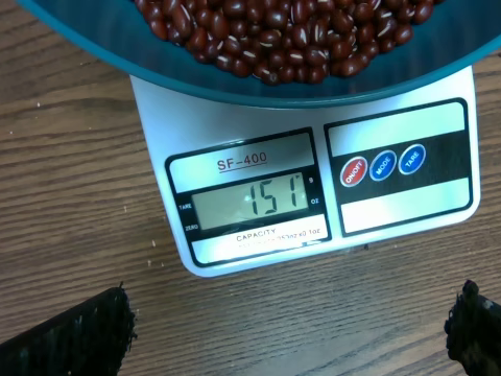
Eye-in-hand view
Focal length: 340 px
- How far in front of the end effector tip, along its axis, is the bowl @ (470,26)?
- 3.2cm.
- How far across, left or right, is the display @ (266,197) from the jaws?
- 1.4cm left.
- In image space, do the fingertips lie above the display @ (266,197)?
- No.
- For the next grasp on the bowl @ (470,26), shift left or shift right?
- Right.
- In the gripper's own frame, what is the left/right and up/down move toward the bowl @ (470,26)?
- 4.8cm right, then 7.2cm up.
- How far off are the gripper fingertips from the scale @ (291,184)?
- 7.4cm.
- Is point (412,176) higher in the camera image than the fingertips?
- Yes.
